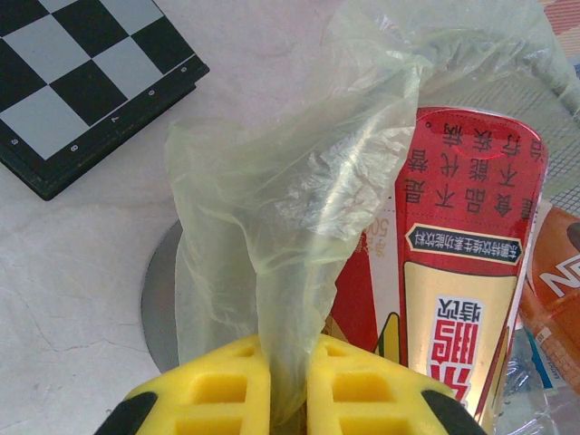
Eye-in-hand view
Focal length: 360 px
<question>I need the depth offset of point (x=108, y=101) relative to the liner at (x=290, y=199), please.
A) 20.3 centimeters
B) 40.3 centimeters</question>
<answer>A</answer>
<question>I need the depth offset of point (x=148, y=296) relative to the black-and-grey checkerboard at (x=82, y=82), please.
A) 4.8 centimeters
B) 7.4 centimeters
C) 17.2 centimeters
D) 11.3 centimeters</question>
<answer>A</answer>
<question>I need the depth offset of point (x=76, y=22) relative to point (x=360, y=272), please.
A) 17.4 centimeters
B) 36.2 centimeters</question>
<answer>A</answer>
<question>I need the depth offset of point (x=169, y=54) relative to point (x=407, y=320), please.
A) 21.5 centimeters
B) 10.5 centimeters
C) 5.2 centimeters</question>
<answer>A</answer>
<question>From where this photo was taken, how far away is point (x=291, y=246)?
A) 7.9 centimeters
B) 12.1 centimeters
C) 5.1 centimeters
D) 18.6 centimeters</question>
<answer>A</answer>
